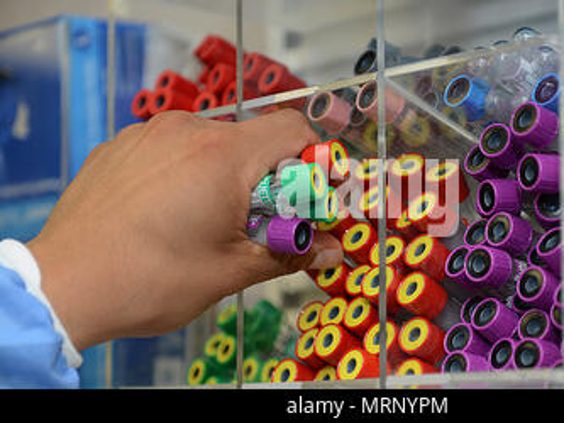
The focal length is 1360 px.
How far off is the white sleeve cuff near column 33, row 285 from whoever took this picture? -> Approximately 21.7 inches
